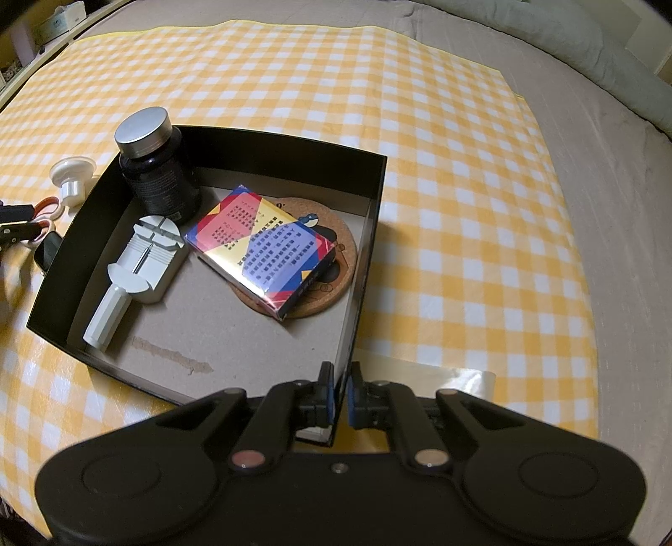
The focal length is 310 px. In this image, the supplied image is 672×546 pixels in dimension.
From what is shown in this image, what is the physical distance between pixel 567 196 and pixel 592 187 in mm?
87

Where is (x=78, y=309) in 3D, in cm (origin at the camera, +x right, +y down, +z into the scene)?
(-19.3, 1.6, 16.5)

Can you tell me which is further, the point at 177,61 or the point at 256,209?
the point at 177,61

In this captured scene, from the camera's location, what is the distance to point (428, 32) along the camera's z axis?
1.500 ft

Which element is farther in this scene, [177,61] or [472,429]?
[177,61]

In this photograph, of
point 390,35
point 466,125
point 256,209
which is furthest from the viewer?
point 390,35

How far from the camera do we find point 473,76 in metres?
0.385

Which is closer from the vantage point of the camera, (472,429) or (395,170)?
(472,429)

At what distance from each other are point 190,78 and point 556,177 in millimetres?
488

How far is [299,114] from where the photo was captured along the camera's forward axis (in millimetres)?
287

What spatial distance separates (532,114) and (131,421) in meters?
0.608

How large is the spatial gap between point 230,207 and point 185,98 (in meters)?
0.225

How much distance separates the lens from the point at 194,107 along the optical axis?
279mm

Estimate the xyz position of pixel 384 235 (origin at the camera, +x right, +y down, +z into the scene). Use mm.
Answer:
(31, -40, 236)

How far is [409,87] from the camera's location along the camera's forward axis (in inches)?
13.02

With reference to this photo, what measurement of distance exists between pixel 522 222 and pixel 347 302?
19.6 centimetres

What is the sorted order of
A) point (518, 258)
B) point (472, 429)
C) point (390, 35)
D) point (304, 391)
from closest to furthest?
point (472, 429)
point (304, 391)
point (518, 258)
point (390, 35)

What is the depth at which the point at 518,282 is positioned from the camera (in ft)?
0.766

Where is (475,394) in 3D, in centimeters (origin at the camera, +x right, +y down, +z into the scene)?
(9.0, 7.3, 19.2)

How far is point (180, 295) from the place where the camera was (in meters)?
0.194

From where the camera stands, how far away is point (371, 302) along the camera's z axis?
213mm

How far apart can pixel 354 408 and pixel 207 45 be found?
530 mm

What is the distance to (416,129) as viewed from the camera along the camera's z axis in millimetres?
295
